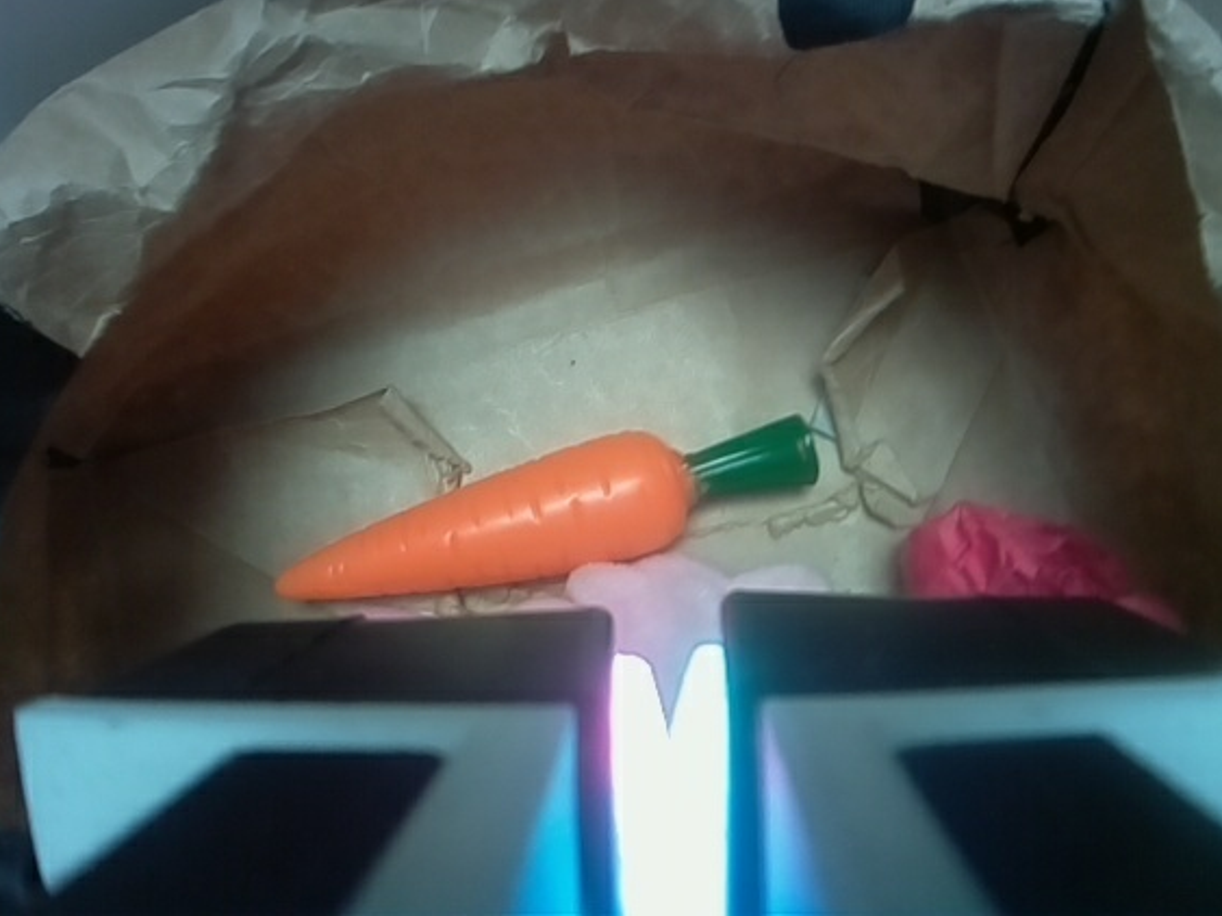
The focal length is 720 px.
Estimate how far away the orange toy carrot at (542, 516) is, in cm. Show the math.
Physical size: about 15.0 cm
Endpoints: (279, 582), (812, 449)
Size in the image = sqrt((812 - 279)^2 + (582 - 449)^2) = 549 px
Depth = focal length * physical size / size in the image = 720 * 15.0 / 549 = 19.7 cm
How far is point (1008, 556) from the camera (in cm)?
17.1
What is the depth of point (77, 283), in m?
0.118
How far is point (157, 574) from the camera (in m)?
0.197
